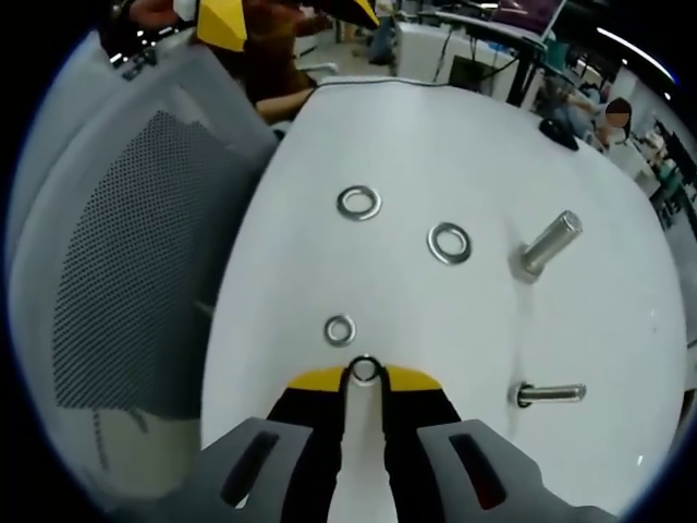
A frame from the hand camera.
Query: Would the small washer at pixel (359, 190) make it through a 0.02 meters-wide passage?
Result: no
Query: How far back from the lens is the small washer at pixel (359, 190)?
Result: 0.189 meters
